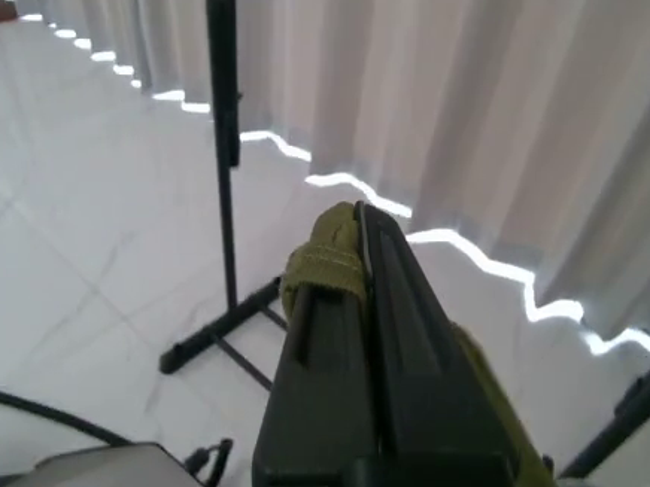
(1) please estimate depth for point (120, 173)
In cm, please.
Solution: 164.1cm
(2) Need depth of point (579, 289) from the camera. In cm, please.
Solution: 124.1cm
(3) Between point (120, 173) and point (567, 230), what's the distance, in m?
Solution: 1.389m
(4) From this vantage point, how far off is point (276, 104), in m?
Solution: 1.710m
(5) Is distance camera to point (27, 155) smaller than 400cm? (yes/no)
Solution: yes
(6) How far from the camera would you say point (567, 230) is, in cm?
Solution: 118.1cm
